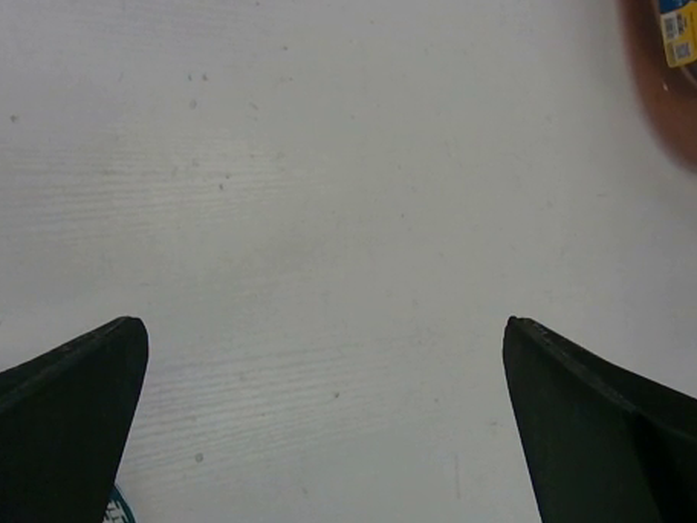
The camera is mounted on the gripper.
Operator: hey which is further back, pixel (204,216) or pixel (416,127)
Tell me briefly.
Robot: I'd go with pixel (416,127).
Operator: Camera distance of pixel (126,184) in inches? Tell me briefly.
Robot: Approximately 11.5 in.
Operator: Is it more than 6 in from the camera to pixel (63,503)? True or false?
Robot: False
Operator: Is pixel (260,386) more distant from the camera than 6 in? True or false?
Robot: True
